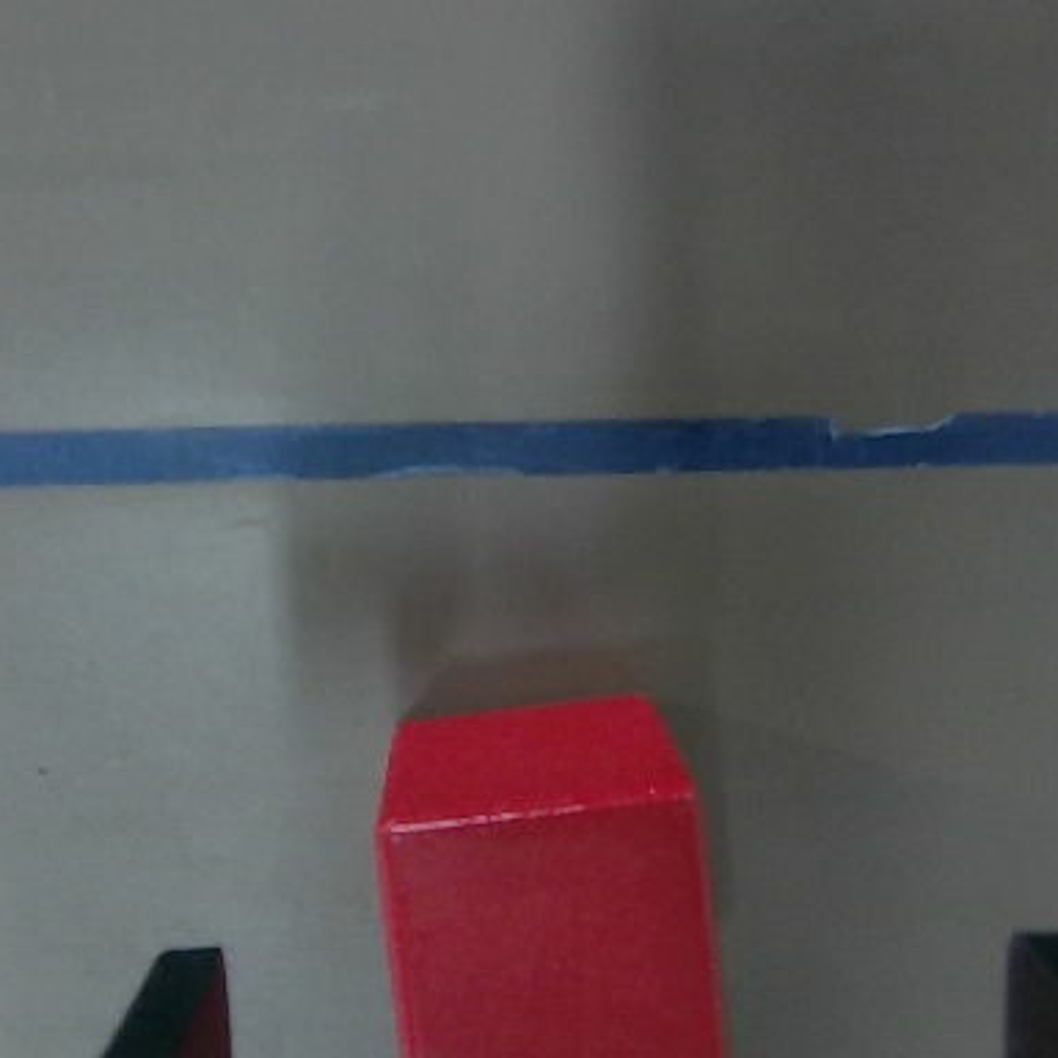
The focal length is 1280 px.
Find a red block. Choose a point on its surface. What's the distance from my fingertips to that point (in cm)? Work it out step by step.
Where the fingertips would meet: at (607, 970), depth ≈ 16.0 cm
Red block: at (541, 838), depth ≈ 18.9 cm
Forward = object depth − fingertip depth = 18.9 − 16.0 = 2.9 cm
Right of the fingertips ≈ -0.8 cm
Down from the fingertips ≈ -0.9 cm
Distance = √(forward² + right² + down²) = √(2.9² + (-0.8)² + (-0.9)²) = 3.1 cm
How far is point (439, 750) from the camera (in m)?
0.218
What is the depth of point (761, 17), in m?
0.221
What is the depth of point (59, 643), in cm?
23.0
